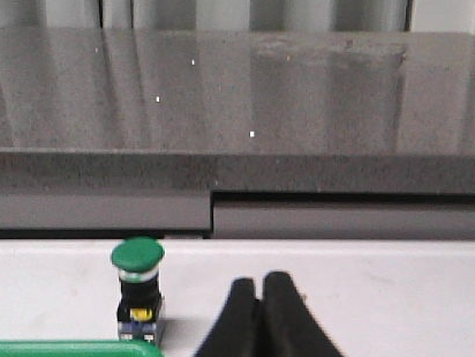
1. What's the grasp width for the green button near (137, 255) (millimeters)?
My estimate is 37 millimeters.
